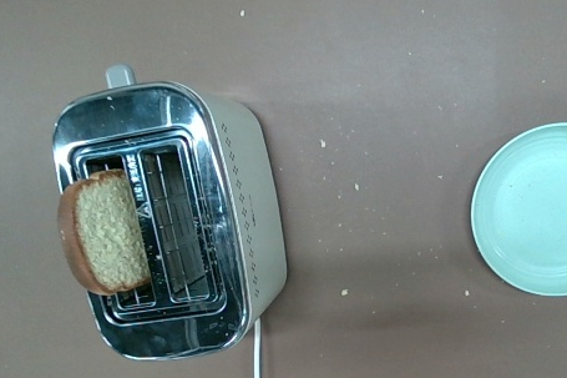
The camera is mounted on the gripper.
How far should the jaws open to grab the slice near <104, 232>? Give it in cm.

7.2

Which is the more distant of the green plate near <560, 208> and the toaster near <170, 220>?

green plate

Tell me the distance between the camera and the slice near <104, 232>. Give it in cm.

41.1

dist the slice near <104, 232> to the green plate near <560, 208>? Give it in cm.

48.2

